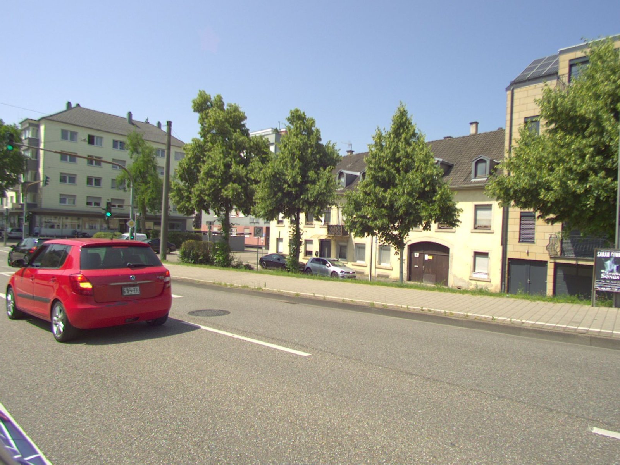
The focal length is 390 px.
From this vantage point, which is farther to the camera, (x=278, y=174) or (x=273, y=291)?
(x=278, y=174)

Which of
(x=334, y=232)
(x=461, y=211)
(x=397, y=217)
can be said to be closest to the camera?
(x=461, y=211)

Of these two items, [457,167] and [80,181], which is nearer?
[457,167]

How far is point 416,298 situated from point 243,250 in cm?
5149

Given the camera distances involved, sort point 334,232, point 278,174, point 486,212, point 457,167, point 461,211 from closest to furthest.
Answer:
point 461,211 → point 278,174 → point 486,212 → point 457,167 → point 334,232

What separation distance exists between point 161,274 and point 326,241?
1114 inches

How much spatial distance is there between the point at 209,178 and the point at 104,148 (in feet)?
132

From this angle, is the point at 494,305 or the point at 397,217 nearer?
the point at 494,305

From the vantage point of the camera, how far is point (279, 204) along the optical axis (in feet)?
65.1

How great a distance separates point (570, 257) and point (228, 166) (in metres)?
20.3

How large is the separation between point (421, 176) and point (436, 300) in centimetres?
652

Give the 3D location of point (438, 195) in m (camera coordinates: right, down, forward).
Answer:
(5.33, -1.50, 16.09)

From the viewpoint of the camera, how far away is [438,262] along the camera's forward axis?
26176 millimetres

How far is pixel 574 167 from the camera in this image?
35.0ft

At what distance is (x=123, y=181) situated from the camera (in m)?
50.3

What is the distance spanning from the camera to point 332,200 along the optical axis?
1983 centimetres

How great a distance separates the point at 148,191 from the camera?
49.9m

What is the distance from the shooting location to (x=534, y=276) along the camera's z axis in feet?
72.2

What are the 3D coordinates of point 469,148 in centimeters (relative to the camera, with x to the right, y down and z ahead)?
(1191, -605, 2885)

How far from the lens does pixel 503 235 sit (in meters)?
23.1

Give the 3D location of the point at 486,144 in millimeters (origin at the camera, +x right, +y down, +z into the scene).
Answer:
(12826, -6205, 28179)

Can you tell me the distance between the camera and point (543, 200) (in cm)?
1120

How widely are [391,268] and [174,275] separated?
2451 cm
